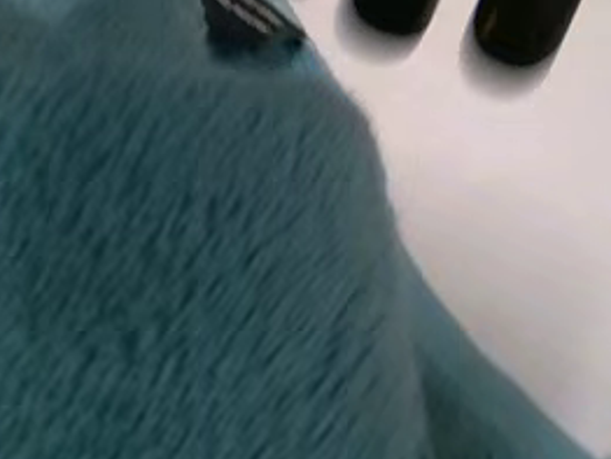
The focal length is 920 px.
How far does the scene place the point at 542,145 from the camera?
41.5 centimetres

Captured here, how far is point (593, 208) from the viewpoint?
39.1cm

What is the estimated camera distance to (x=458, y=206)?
38.4cm

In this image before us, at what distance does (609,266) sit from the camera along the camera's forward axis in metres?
0.369

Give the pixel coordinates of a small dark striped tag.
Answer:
(246, 5)

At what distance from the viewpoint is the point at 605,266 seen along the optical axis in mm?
369

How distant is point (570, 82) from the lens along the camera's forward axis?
1.496 feet

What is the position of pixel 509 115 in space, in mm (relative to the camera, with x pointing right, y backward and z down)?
(92, -429, -53)

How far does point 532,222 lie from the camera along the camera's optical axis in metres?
0.382

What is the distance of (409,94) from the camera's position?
43.3cm
